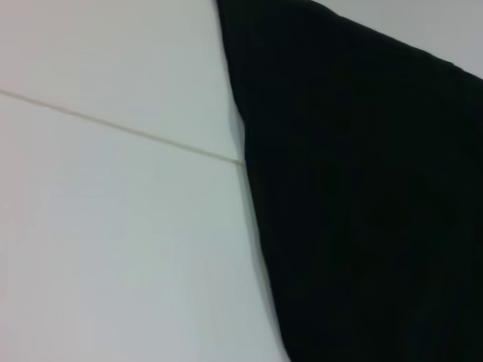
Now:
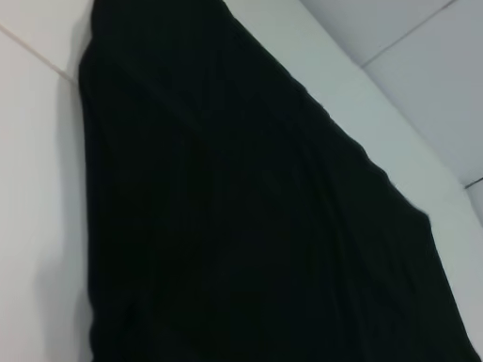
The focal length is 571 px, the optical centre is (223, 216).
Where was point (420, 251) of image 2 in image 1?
out of view
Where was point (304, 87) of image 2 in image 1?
[429, 51]
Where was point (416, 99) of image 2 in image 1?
out of view
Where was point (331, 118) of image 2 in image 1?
[465, 69]
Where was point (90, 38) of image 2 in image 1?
[240, 114]
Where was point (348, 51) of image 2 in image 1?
out of view
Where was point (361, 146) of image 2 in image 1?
out of view
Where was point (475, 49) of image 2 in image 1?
out of view
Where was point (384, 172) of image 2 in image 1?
out of view
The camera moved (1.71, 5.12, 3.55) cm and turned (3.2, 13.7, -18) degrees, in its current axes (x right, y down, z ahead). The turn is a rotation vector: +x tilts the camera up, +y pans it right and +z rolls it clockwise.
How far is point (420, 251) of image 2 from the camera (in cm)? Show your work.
Same point in image 1: out of view, so can't triangulate
Estimated depth: about 64.4 cm
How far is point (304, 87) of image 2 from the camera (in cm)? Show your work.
Same point in image 1: (429, 51)
Lens distortion: small
With the camera's turn undone = (429, 51) rotated by (-3.2, -13.7, 18) degrees = (317, 139)
Disparity in y = 139 - 87 = 52 px
Pixels from centre = 139 - 216 = -77 px
Depth = (focal length * move down - pixels from centre * move ahead) / disparity = (571 * 5.12 - (-77) * 3.55) / 52 = (2923.52 - (-273.35)) / 52 = 3196.87 / 52 = 61.5 cm
